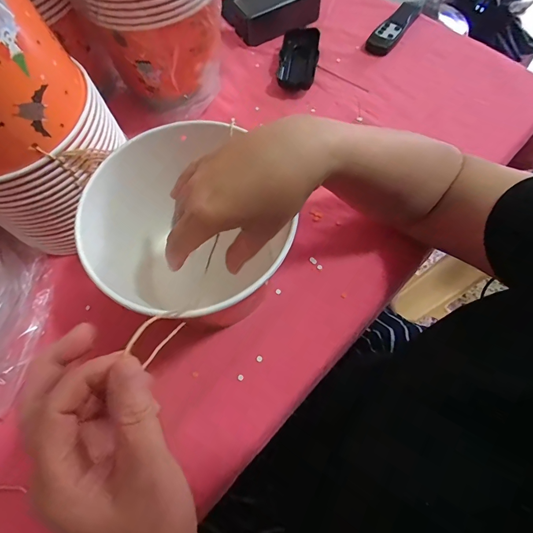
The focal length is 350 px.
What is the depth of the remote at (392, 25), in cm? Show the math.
Endpoints: (418, 1), (370, 55)
Real size: about 10.6 cm
Size in pixels = sqrt((418 - 370)^2 + (55 - 1)^2) = 72 px
Distance from the camera = focal length * real size / size in pixels = 350 * 10.6 / 72 = 51.5 cm
